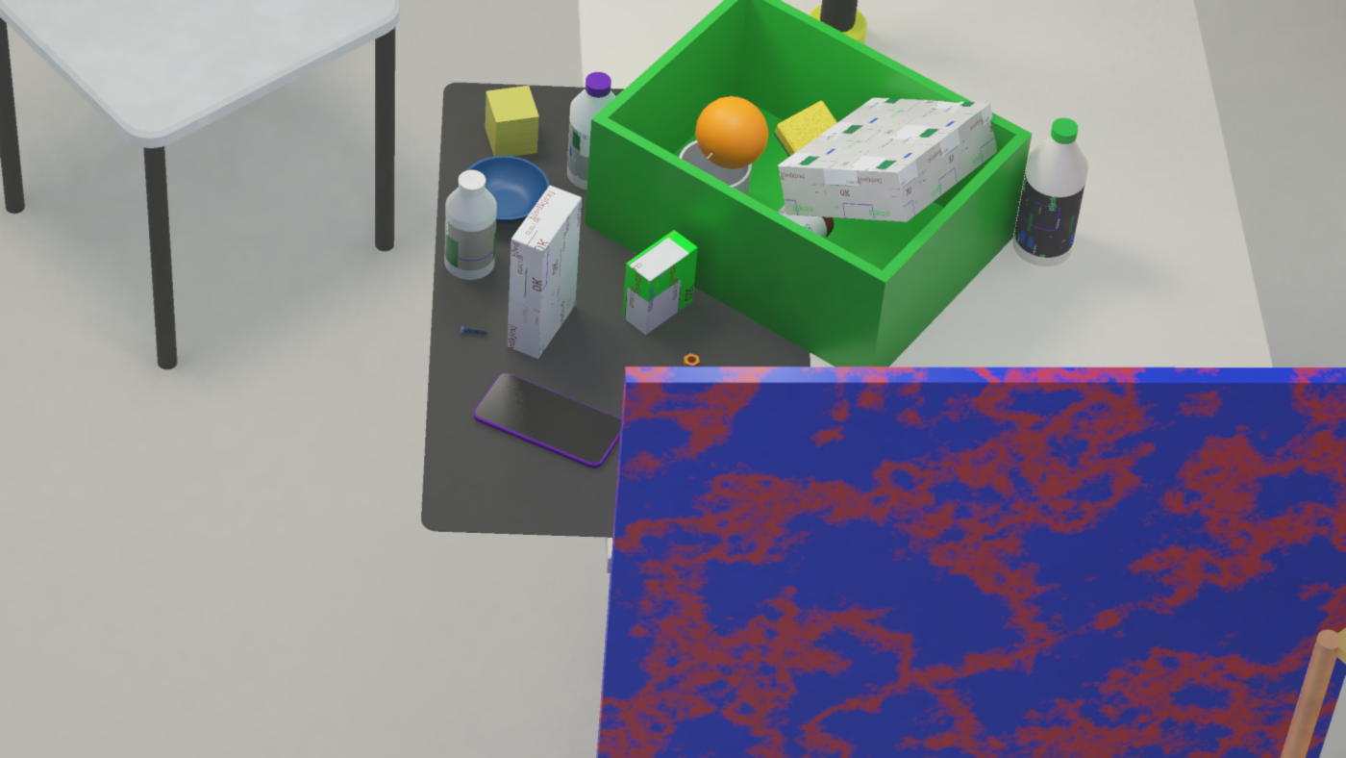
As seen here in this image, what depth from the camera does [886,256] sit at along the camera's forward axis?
429.1cm

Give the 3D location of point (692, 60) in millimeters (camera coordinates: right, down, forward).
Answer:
(23, -369, 4296)

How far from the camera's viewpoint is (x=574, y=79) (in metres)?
5.610

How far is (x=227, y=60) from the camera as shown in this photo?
492.9cm

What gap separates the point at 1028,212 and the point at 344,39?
44.91 inches

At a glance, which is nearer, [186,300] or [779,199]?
[779,199]

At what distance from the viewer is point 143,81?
16.051ft

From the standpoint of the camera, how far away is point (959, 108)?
420.9cm

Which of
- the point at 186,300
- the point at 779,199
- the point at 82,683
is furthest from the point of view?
the point at 186,300

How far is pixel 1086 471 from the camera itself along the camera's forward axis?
3.669 m

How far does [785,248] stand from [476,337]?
36.5cm

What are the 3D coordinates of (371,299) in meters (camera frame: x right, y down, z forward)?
(-0.429, -0.113, 5.282)

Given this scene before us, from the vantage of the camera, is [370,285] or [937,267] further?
[370,285]

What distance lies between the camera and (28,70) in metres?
5.552

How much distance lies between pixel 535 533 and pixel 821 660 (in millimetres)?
348

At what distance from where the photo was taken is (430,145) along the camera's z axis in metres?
5.497

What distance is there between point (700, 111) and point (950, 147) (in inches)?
14.83
